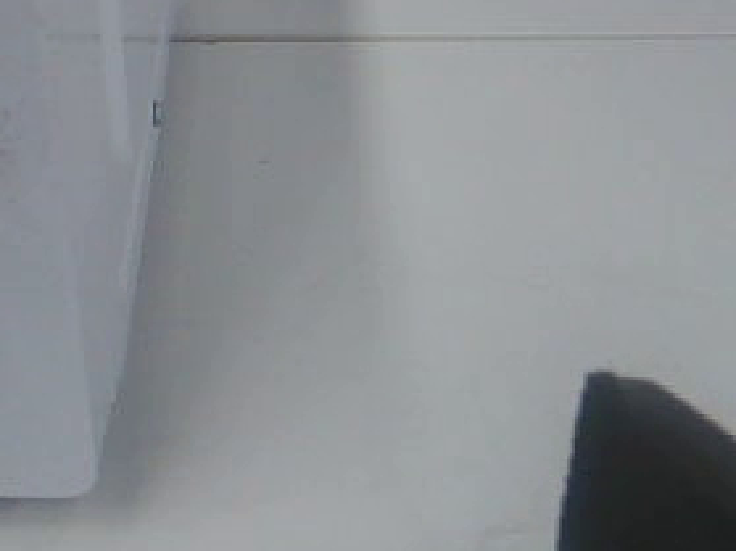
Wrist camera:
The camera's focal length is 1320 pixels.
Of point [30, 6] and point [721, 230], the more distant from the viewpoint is point [721, 230].
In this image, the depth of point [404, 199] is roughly 44.5 cm.
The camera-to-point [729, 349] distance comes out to 40.0 cm.
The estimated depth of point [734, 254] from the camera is 43.3 cm.
